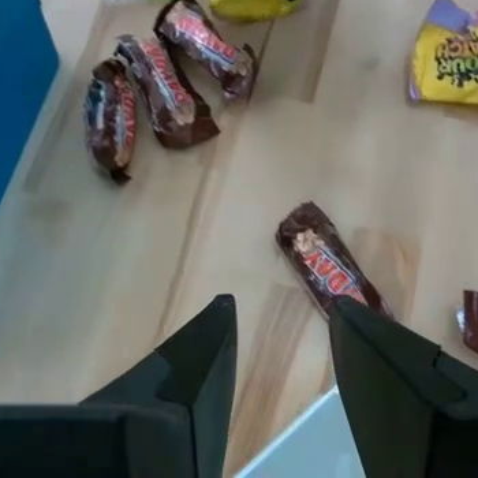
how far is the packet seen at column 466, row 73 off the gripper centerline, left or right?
5.4 inches to the right.
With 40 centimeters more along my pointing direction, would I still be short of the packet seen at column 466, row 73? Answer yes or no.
No.
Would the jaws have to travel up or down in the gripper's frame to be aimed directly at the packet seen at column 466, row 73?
Up.
